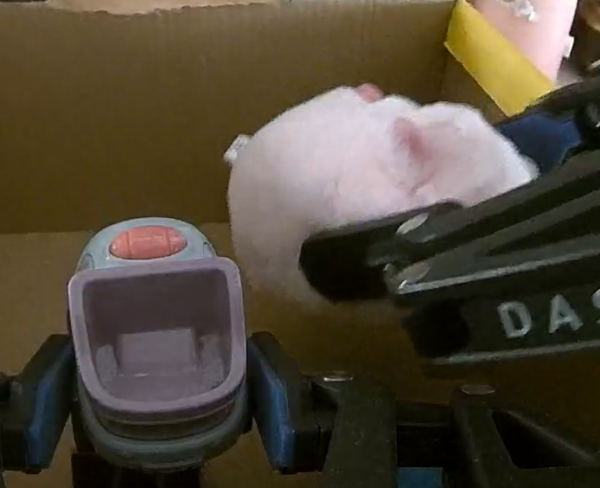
Quick one: depth of the spot at (161, 70) (inches)? Leave out the unit. Answer: 9.4
the spot at (325, 150) vs the spot at (208, 439), which is further away Answer: spot at (325, 150)
Let me know the depth of the spot at (318, 283). Use inches. Leave out the unit. Answer: 6.5
Please tell me the depth of the spot at (507, 347) as seen from the camera. Use inches. Leave out the unit. Answer: 3.8
